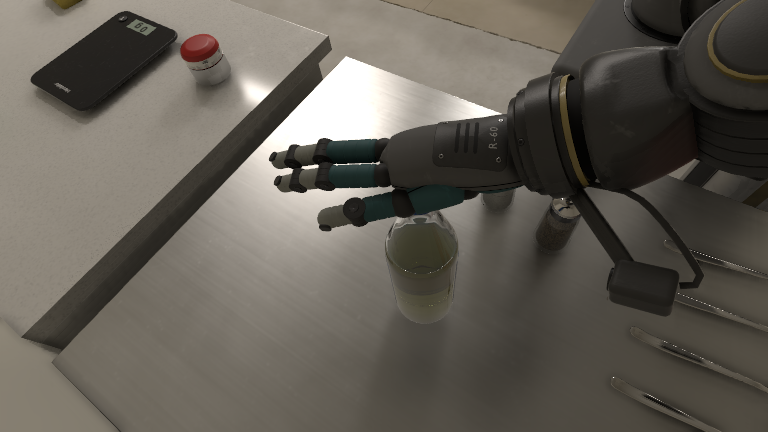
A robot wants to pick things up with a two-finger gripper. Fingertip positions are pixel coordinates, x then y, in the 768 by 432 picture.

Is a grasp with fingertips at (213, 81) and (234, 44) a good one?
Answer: No

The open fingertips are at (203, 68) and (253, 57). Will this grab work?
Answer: No

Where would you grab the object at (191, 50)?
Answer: [[182, 71], [229, 50]]

